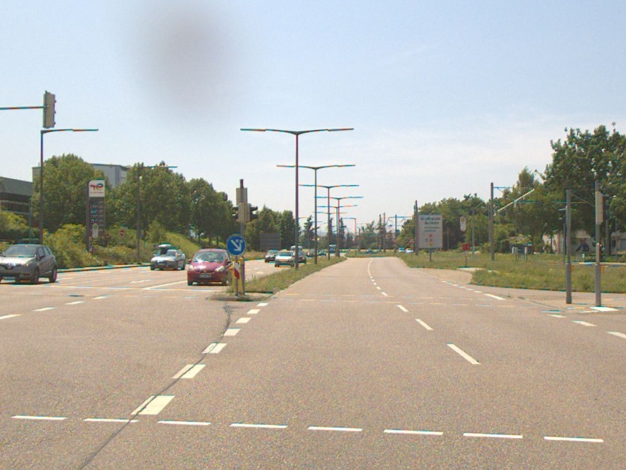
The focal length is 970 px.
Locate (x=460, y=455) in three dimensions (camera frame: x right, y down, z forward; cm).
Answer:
(112, 160, 732)

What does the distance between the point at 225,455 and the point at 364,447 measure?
1.11 meters

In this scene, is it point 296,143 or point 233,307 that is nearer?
point 233,307

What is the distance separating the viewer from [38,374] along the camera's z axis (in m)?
12.1

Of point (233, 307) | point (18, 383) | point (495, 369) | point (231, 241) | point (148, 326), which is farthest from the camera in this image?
point (231, 241)

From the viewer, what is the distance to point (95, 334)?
17.8 metres

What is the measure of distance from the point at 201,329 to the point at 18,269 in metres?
23.0

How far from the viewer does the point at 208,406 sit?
9.67 metres

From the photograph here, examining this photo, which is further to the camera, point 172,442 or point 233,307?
point 233,307

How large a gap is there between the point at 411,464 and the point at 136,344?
979 cm

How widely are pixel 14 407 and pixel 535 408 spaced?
16.8 feet

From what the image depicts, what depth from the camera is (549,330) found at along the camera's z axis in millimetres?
19421

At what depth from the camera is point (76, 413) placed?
30.2 ft

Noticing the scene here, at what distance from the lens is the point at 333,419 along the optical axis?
902 cm

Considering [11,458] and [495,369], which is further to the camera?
[495,369]

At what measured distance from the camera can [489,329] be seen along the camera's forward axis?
1977cm

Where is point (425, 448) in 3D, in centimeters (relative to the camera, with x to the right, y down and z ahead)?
(90, 162, 768)

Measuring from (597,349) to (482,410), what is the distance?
22.6ft

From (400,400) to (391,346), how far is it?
5.84 metres

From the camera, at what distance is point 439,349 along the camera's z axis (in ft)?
50.2

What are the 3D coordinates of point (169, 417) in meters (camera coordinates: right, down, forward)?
(-1.31, 1.60, 8.99)

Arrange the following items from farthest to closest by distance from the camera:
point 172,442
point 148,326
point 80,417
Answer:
point 148,326 > point 80,417 > point 172,442

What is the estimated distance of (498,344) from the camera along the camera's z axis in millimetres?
16327
